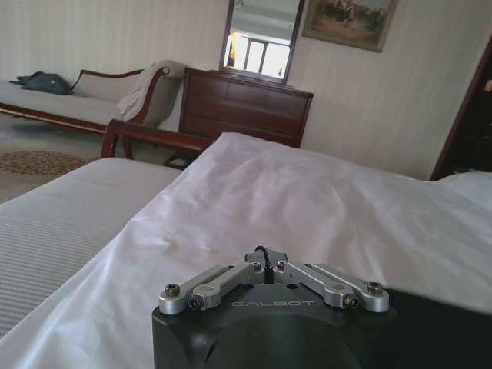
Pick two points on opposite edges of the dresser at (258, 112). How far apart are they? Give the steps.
True span ~ 112.6 cm
Opposite edges: (183, 98), (305, 122)
Span in the image = sqrt((305 - 183)**2 + (122 - 98)**2) = 124 px
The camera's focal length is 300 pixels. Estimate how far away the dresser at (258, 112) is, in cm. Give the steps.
Distance from the camera = focal length * true span / span in the image = 300 * 112.6 / 124 = 272.4 cm
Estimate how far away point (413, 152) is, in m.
3.264
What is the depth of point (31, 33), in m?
3.047
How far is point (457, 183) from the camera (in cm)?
133.2
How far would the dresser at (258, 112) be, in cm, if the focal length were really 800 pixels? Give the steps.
Distance from the camera = focal length * true span / span in the image = 800 * 112.6 / 124 = 726.5 cm
